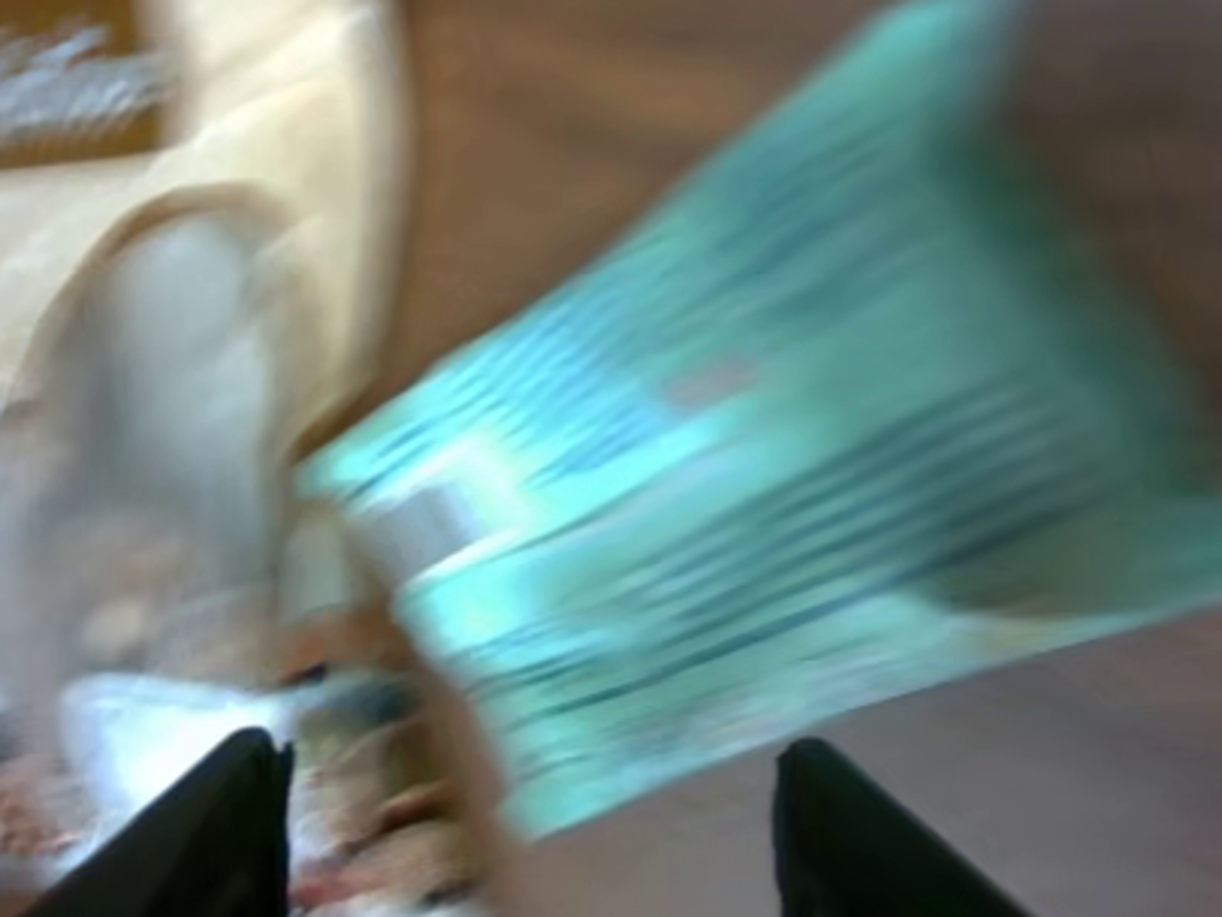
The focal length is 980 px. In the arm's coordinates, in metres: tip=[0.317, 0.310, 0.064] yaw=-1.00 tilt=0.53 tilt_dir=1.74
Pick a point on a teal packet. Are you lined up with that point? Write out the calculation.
Teal packet: pixel (801, 475)
Spot straight below the gripper: (766, 562)
Error right in the picture: about 0.005 m
Error up in the picture: about 0.015 m
Picture right, in the arm's axes = (cos(yaw), sin(yaw)) = (cos(-1.00), sin(-1.00)) = (0.540, -0.841)
Picture up, in the arm's axes = (-sin(yaw), cos(yaw)) = (0.841, 0.540)
Move = error right * picture right + error up * picture up = 0.005 * (0.540, -0.841) + 0.015 * (0.841, 0.540) = (0.015, 0.004) m
Goal = tip + move = (0.317, 0.310) + (0.015, 0.004) = (0.332, 0.314) m
Length of the move = sqrt(0.015^2 + 0.004^2) = 0.016 m
Lined up (within 0.02 m)? 0.016 < 0.02, so yes
